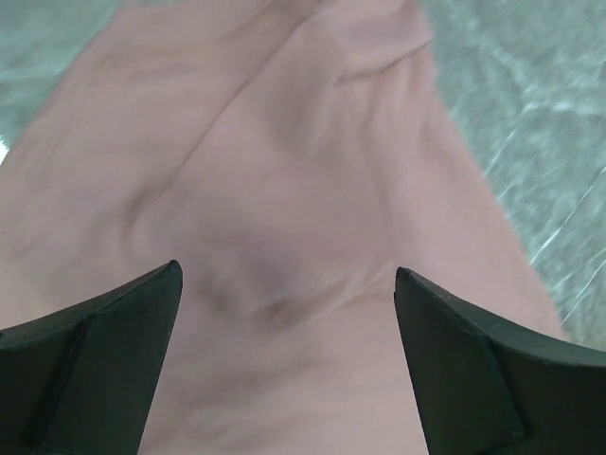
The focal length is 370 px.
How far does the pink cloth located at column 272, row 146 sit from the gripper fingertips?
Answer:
~13.5 centimeters.
